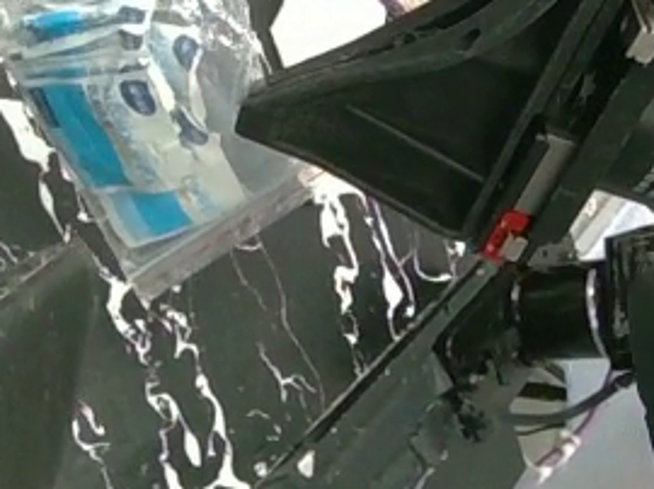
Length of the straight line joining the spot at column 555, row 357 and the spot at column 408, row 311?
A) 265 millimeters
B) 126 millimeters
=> B) 126 millimeters
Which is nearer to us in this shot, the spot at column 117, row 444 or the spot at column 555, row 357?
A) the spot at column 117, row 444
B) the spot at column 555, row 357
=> A) the spot at column 117, row 444
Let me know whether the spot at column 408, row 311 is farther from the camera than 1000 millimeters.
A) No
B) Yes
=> A) No
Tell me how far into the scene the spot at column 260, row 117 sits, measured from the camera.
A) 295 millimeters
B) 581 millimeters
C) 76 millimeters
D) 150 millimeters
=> A) 295 millimeters
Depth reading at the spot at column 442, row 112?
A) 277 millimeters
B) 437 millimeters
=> A) 277 millimeters
